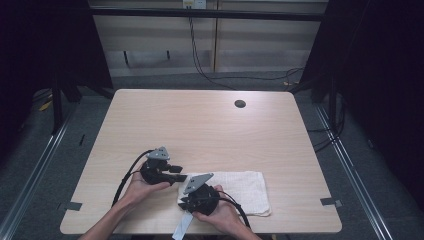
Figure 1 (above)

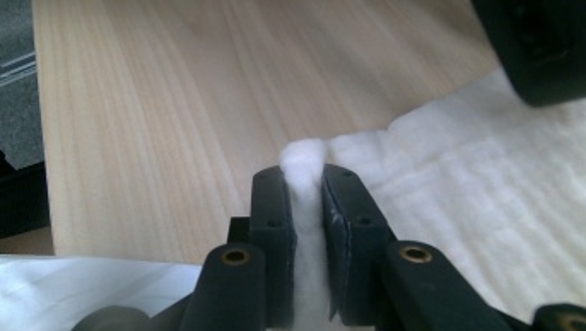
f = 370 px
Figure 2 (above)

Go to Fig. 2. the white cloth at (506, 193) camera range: 0.096 meters
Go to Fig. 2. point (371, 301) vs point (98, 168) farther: point (98, 168)
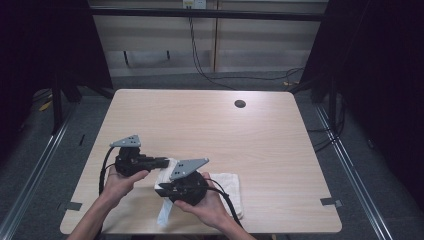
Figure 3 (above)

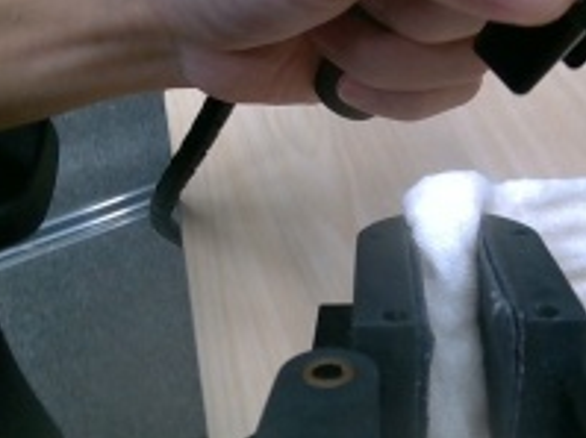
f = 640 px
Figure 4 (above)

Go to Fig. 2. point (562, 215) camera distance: 0.101 meters
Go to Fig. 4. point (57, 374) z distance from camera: 1.102 meters
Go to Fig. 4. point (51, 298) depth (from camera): 1.217 meters
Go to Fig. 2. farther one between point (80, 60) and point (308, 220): point (80, 60)
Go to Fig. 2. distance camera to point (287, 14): 0.157 meters
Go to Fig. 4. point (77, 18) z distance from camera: 0.201 meters
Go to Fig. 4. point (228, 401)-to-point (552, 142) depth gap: 0.041 meters
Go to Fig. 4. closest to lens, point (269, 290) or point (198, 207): point (269, 290)
